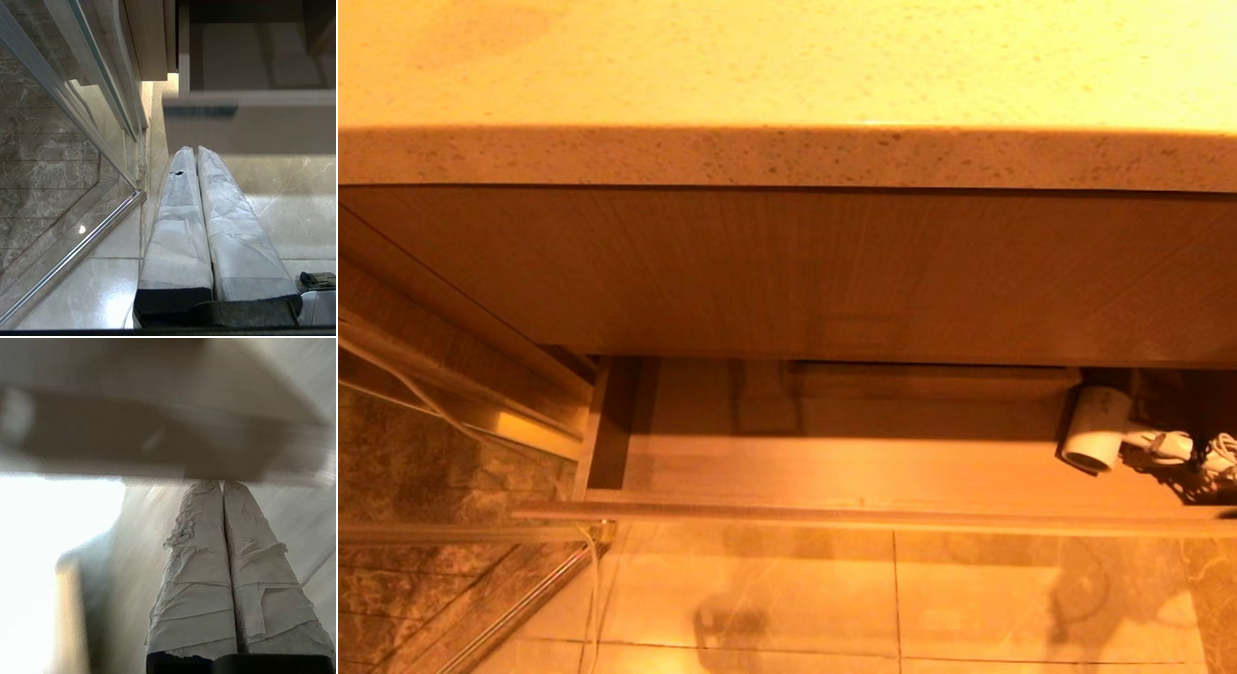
> Figure out the depth difference between the surface at (10, 496) and the closer surface at (332, 398)
Give it in millimeters.
436
> Can you tell how far the surface at (90, 505) is from the camera, in millimeters?
728
> Please verify whether the lens is less than 1900mm from the surface at (93, 548). Return a boolean.
true
